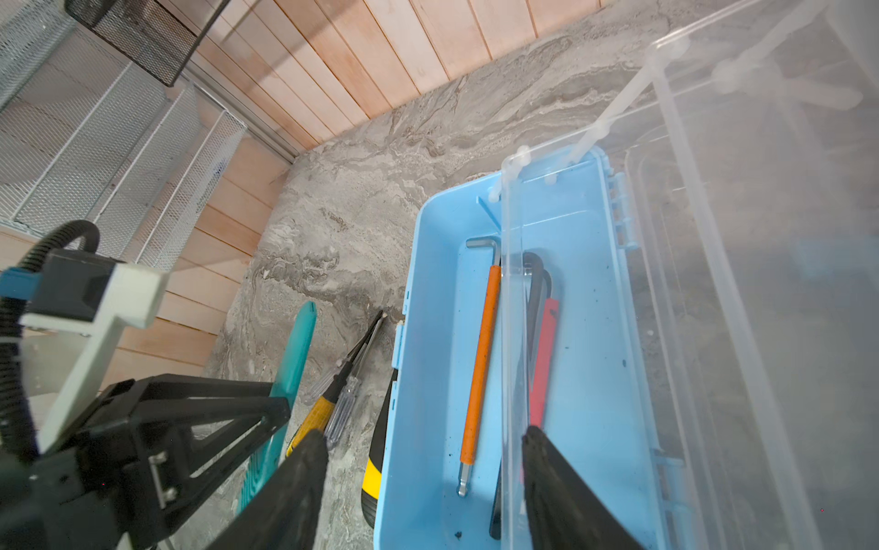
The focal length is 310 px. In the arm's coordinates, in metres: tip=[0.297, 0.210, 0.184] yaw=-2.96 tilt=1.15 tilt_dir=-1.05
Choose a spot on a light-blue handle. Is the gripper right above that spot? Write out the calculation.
Light-blue handle: pixel (263, 459)
Spot straight below the gripper: (507, 456)
Error right in the picture ≈ -0.156 m
Error up in the picture ≈ 0.002 m
Picture right, in the arm's axes = (cos(yaw), sin(yaw)) = (cos(-2.96), sin(-2.96)) = (-0.984, -0.181)
Picture up, in the arm's axes = (-sin(yaw), cos(yaw)) = (0.181, -0.984)
Move = error right × picture right + error up × picture up = -0.156 × (-0.984, -0.181) + 0.002 × (0.181, -0.984) = (0.154, 0.026) m
Goal = tip + move = (0.297, 0.210) + (0.154, 0.026) = (0.451, 0.236) m
Distance to move = √(0.154² + 0.026²) = 0.156 m
Lined up (within 0.02 m)? 0.156 ≥ 0.02, so no
